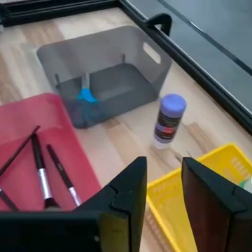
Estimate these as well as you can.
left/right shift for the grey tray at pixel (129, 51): 4.1 centimeters left
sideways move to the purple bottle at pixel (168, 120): 2.4 centimeters right
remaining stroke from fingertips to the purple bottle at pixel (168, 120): 19.8 centimeters
